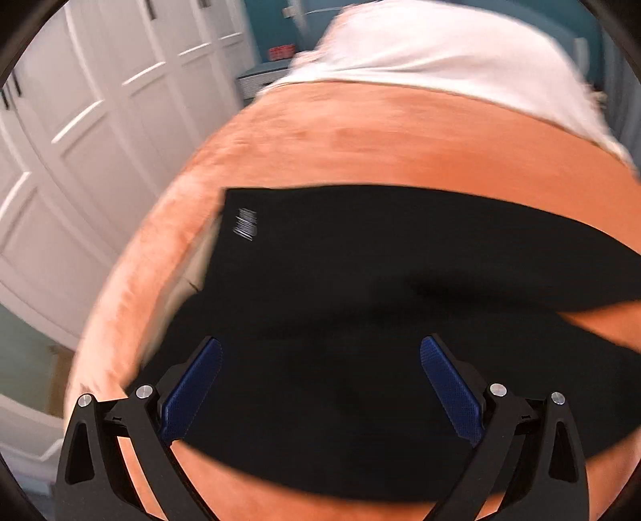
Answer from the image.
Prompt: How far apart are pixel (372, 158) and pixel (268, 69) in real space, point to point? No need to be exact.
Response: 138 centimetres.

Prompt: Pixel (372, 158): less than 41 centimetres from camera? Reply YES or NO.
Response: YES.

Prompt: Guess how far pixel (268, 69) is from the lens. No need to be exact.
Response: 110 centimetres.

Prompt: Which sits further from the lens, pixel (220, 217) or pixel (316, 294)?
Response: Pixel (220, 217).

Prompt: dist pixel (316, 294) to pixel (379, 296)? No need to be exact.
Response: 5 centimetres.

Prompt: Guess how far pixel (291, 198) is from the lens. No need to be exact.
Response: 29 centimetres.

Prompt: Please tell me the depth of pixel (379, 296) as seen from the camera. No need to be exact.
Response: 20 centimetres.

Prompt: Tell me how far into the scene pixel (523, 284) sits, measured from the camera. No need to be exact.
Response: 18 centimetres.

